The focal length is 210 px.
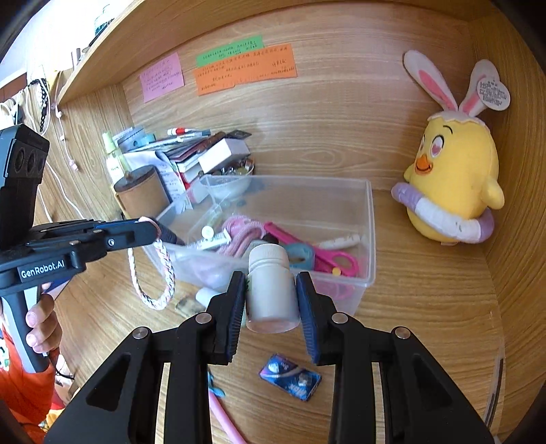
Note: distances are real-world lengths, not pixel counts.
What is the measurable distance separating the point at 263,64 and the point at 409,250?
370mm

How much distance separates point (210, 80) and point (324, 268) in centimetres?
39.2

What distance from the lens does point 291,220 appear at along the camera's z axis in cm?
32.2

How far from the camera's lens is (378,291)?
7.95 inches

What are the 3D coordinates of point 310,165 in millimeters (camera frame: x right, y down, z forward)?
(77, -115, 379)

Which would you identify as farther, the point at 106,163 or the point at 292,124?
the point at 106,163

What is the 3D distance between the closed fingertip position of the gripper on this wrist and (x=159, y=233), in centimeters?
9.6

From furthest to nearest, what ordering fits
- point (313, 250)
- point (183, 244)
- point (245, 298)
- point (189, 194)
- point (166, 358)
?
point (189, 194) → point (183, 244) → point (313, 250) → point (245, 298) → point (166, 358)

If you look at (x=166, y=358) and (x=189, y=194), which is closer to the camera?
(x=166, y=358)

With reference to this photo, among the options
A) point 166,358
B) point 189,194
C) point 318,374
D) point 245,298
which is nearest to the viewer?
point 166,358

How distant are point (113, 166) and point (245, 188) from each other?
0.28 meters

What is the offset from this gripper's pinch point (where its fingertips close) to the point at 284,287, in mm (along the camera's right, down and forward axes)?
(7, -5, -22)

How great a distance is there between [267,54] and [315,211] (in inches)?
11.00

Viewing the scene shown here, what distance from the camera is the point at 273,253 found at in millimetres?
125

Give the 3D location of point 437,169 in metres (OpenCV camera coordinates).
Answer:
(0.192, -0.065, 0.177)

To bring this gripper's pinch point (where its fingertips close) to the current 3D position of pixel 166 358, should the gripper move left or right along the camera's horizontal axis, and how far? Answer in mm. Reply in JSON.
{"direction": "left", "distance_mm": 40}

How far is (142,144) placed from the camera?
43.6 cm

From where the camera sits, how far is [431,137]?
186 mm

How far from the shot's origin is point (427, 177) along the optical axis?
0.637 ft

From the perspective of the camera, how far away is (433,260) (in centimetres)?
21.0

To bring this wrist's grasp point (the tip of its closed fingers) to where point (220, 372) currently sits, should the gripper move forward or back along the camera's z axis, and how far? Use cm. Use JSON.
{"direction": "forward", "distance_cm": 3.2}

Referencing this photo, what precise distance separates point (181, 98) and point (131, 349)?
1.576ft

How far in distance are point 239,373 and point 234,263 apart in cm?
10.5

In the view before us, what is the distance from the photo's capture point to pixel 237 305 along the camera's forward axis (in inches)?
3.54

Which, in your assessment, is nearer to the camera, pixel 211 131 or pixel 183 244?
pixel 183 244

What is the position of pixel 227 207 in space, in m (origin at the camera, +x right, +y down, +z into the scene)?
(-0.073, -0.033, 0.361)

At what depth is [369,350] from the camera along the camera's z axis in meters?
0.06
